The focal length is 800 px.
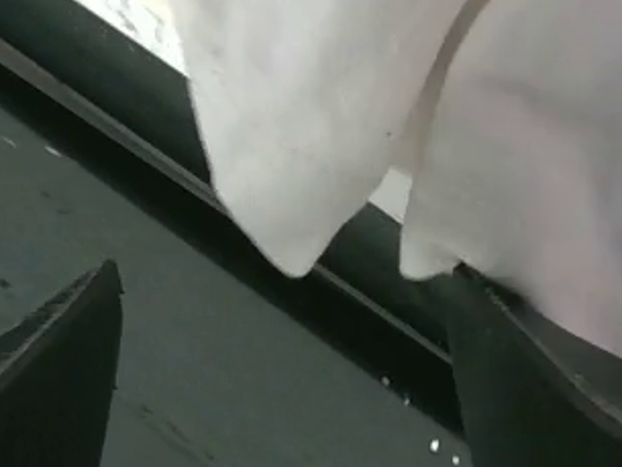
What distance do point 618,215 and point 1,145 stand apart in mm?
152

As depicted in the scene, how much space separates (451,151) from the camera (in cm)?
14.8

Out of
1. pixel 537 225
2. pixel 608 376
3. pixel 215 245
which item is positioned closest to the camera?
pixel 608 376

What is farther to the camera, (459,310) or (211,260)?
(211,260)

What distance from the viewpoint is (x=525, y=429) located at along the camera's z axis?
104mm

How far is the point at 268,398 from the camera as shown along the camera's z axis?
20.7 cm

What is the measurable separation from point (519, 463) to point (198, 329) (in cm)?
11.4

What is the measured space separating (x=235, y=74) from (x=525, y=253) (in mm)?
64

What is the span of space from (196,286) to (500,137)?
90mm

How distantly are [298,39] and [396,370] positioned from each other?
8.9 centimetres

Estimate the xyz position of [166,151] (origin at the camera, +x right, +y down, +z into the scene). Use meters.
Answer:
(-0.034, -0.019, 0.187)

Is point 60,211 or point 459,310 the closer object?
point 459,310

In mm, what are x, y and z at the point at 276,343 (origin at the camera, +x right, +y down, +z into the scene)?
(-9, 27, 197)

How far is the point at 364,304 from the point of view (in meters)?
0.186

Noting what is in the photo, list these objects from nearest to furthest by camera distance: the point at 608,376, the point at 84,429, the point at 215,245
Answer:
the point at 608,376, the point at 84,429, the point at 215,245

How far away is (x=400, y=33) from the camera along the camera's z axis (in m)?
0.128

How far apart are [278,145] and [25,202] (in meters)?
0.101

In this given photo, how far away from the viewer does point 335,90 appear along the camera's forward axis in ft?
0.439

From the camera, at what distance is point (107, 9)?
171mm

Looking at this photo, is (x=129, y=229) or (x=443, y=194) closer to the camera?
(x=443, y=194)

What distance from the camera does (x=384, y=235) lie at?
17.1 cm

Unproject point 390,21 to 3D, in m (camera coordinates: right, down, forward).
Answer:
(0.013, -0.034, 0.127)

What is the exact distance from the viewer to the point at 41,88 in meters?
0.196
